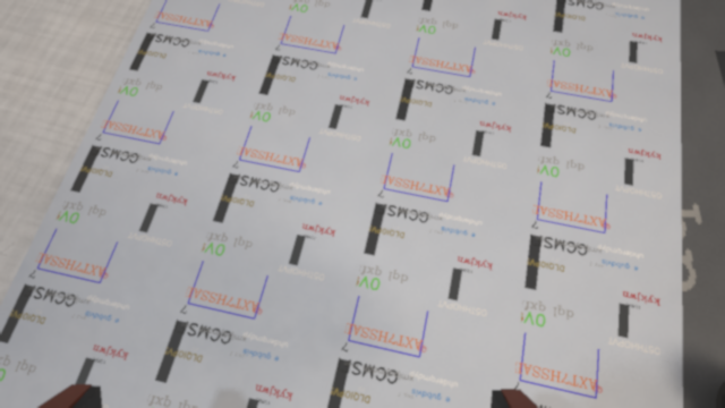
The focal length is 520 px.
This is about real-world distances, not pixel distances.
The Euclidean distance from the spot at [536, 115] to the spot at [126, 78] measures 15.5 centimeters.
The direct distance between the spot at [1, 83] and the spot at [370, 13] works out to 14.6 centimeters.
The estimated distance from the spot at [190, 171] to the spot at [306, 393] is 8.6 centimeters.
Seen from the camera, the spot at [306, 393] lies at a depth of 15.5 centimeters.
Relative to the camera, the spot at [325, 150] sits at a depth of 18.6 centimeters.
